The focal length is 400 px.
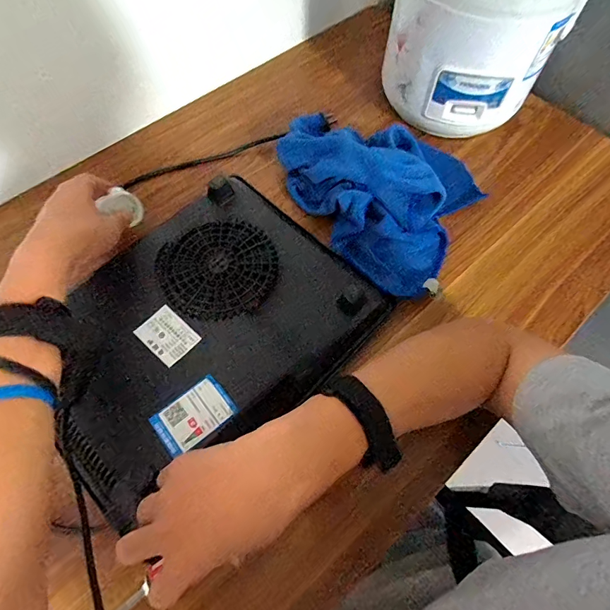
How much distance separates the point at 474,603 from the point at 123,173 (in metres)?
0.617

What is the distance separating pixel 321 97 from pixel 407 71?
135 mm

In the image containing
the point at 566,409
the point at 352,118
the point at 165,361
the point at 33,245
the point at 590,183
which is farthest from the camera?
the point at 590,183

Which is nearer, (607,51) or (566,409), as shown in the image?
(566,409)

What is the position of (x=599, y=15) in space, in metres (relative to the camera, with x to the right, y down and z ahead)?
(0.339, -0.334, 0.460)

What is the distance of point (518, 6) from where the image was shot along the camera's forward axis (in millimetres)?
421

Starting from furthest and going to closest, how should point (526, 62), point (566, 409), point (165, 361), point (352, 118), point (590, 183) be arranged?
1. point (590, 183)
2. point (352, 118)
3. point (526, 62)
4. point (165, 361)
5. point (566, 409)

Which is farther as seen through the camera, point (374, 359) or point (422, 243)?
point (422, 243)

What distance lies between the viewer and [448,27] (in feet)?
1.469

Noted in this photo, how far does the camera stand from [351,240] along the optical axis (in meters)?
0.474

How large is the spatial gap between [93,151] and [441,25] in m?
0.481

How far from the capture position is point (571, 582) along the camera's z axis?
0.836ft

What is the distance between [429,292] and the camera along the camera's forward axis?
17.17 inches

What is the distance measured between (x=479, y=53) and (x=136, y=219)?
0.441 m

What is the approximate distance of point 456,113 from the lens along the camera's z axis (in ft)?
1.751

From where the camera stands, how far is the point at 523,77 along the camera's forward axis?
49.3 centimetres

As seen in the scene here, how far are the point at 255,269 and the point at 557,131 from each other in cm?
56.9

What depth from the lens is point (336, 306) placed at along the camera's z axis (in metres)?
0.412

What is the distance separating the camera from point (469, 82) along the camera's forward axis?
48.9cm

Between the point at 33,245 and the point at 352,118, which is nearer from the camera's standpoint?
the point at 33,245

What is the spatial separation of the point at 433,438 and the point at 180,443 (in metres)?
0.251

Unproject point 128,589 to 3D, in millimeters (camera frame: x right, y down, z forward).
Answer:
(-156, 251, 352)

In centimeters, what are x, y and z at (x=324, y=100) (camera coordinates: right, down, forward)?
(2.9, -30.6, 59.8)
